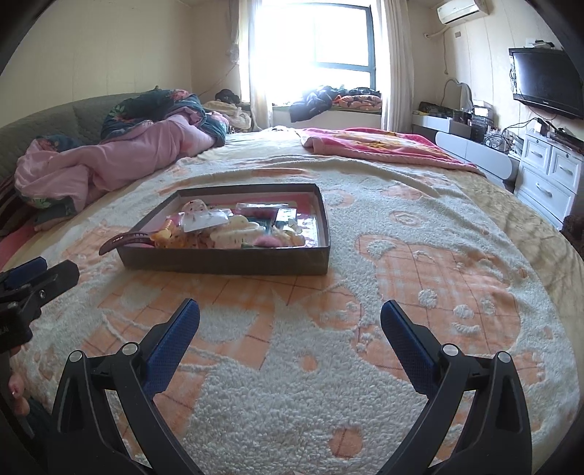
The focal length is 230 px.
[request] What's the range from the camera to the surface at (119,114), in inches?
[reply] 33.3 inches.
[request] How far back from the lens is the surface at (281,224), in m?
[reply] 0.322 metres.
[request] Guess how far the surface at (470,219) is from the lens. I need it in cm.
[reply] 34.6 centimetres.
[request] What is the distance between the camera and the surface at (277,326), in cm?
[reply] 19.7 centimetres.
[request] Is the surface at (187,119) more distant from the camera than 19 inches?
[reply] Yes.
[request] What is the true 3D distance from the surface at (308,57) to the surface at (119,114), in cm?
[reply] 278.7 centimetres.
